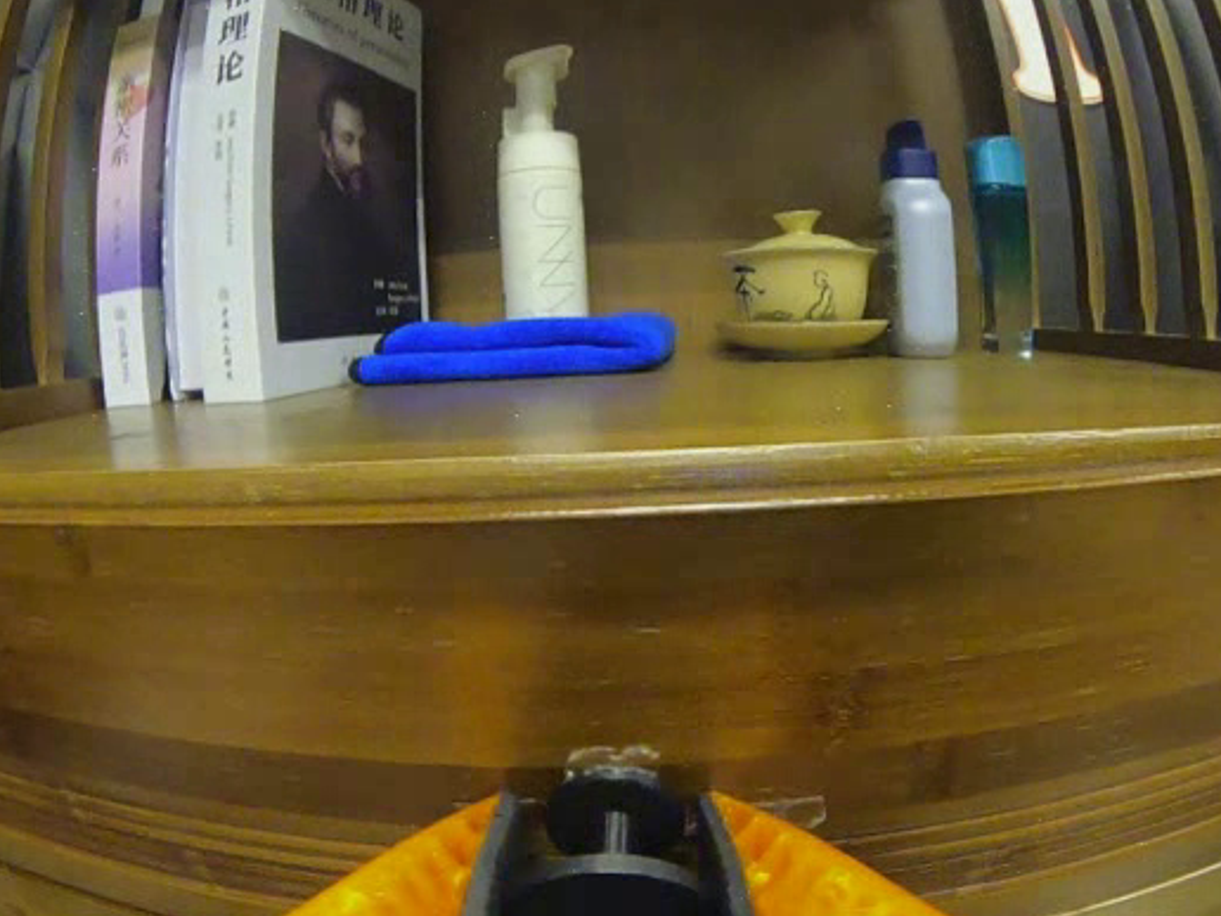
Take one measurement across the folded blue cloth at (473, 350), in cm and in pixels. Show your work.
Real size ≈ 14.2 cm
Edges: (364, 356), (676, 341)
Size in pixels = √((676 - 364)² + (356 - 341)²) = 312 px
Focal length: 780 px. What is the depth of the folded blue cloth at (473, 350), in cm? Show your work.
Depth = focal length · real size / size in pixels = 780 · 14.2 / 312 = 35.5 cm
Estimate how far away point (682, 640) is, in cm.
13.2
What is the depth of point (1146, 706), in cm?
13.1
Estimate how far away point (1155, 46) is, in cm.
23.7
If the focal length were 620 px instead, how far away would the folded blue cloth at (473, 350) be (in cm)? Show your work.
Depth = focal length · real size / size in pixels = 620 · 14.2 / 312 = 28.2 cm
